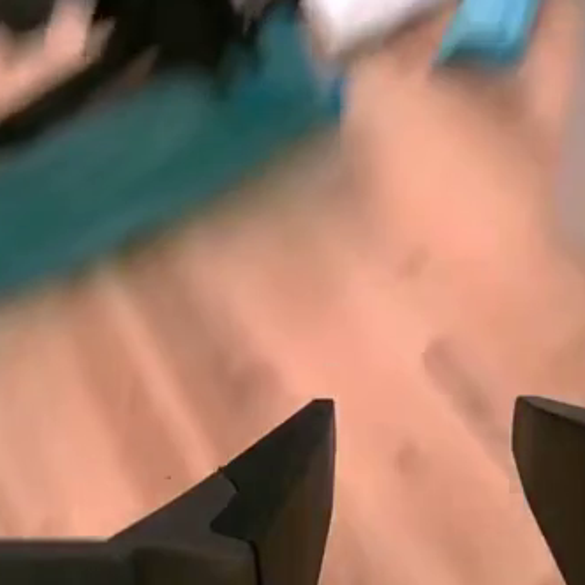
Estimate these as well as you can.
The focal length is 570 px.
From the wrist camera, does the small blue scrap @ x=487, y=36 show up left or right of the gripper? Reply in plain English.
That's right.
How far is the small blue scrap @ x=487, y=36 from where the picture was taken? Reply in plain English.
45.1 cm, roughly.
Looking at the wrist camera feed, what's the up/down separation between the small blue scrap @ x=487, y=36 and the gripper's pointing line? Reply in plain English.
Target offset 10.8 cm up.
